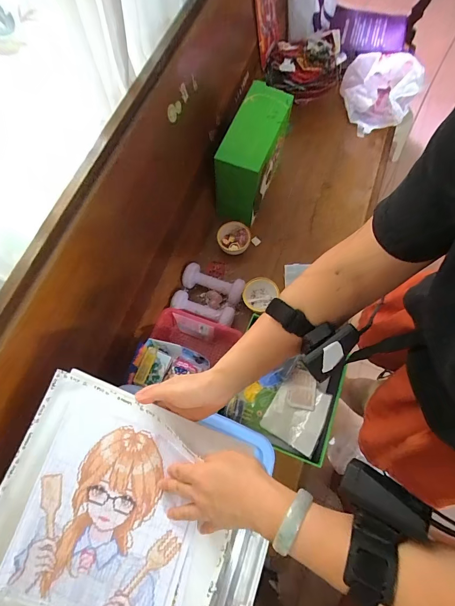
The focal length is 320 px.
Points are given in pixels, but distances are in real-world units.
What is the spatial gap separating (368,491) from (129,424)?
0.961ft

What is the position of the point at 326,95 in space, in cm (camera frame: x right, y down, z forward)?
(35.0, -73.3, 113.1)

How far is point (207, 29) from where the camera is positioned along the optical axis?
91.5 cm

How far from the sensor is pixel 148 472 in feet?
1.335

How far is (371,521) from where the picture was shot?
0.274 m

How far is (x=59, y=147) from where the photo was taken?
32.40 inches

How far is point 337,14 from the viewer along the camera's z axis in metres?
1.223

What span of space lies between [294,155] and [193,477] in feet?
3.509

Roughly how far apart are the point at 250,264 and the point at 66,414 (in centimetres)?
68.5

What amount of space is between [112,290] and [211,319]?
270mm

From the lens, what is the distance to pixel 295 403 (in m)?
0.809

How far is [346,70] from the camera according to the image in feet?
3.714

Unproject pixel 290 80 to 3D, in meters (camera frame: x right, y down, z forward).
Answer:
(0.211, -0.747, 1.072)

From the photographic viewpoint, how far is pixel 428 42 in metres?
1.340

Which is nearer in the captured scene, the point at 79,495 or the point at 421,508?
the point at 421,508

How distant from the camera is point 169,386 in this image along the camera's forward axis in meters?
0.390

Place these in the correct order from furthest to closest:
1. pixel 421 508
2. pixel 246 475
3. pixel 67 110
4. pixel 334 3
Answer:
pixel 334 3 > pixel 67 110 > pixel 246 475 > pixel 421 508

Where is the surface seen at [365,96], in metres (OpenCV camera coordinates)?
(0.486, -0.730, 1.129)

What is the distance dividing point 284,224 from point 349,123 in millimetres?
474

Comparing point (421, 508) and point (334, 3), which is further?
point (334, 3)

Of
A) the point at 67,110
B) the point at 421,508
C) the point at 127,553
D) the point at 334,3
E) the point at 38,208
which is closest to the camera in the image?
the point at 421,508

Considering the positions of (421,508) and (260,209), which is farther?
(260,209)

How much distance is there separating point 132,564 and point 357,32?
165.3cm
